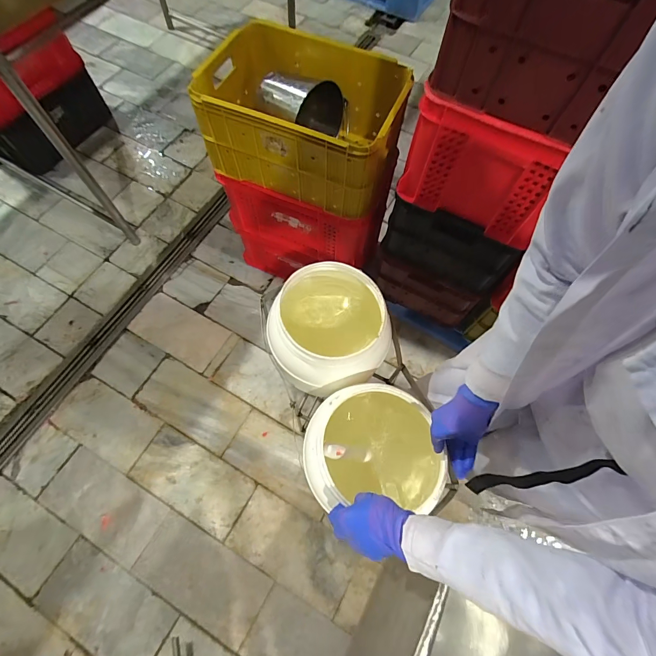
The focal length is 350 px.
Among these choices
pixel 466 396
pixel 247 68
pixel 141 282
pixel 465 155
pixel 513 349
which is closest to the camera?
pixel 513 349

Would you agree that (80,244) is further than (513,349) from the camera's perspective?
Yes

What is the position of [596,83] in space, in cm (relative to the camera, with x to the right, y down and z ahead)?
(38.6, -35.2, 50.0)

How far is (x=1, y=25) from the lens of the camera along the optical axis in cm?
127.8

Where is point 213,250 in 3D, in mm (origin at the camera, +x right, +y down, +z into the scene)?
(-506, -342, 1540)

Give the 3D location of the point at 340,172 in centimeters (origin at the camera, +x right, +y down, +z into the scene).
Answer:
(3.0, -38.4, 86.0)

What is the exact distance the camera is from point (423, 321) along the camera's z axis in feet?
4.44

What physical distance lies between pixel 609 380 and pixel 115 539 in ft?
4.45

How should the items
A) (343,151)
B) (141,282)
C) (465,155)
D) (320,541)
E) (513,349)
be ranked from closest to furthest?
(513,349), (465,155), (343,151), (320,541), (141,282)

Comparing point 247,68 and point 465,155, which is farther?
point 247,68

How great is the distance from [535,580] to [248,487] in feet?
3.31

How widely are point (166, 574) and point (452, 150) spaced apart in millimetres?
1383

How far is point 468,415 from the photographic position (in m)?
0.49

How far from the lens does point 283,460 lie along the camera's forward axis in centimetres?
119.6

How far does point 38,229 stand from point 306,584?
1.80m

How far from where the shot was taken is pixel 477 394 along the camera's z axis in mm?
475

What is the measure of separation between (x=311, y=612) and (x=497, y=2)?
4.717 feet

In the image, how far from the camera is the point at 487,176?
718 mm

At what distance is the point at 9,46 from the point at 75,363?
1262mm

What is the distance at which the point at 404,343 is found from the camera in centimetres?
139.3

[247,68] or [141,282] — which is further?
[141,282]

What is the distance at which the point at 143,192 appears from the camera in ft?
5.44

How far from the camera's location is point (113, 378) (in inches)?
51.22
